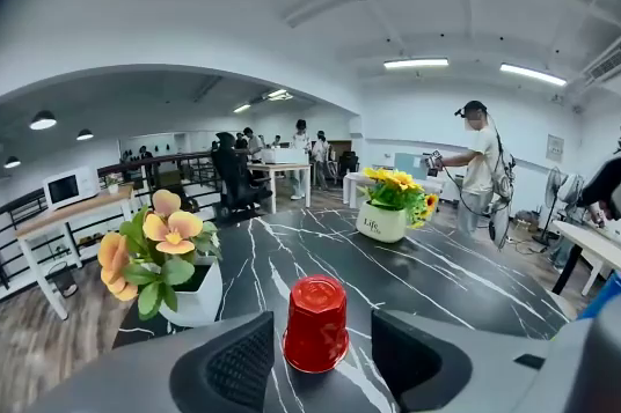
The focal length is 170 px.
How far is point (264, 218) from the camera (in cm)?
52.8
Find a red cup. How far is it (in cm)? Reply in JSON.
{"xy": [316, 338], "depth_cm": 13.8}
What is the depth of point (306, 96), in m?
3.218
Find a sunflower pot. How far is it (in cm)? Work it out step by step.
Position in the image: (381, 225)
Endpoints: (358, 218), (405, 228)
Span in pixels = sqrt((405 - 358)**2 + (228 - 218)**2) = 48 px
Actual span ~ 11.7 cm
Distance from the camera = focal length * actual span / span in pixels = 170 * 11.7 / 48 = 41.4 cm
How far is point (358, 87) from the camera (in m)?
4.042
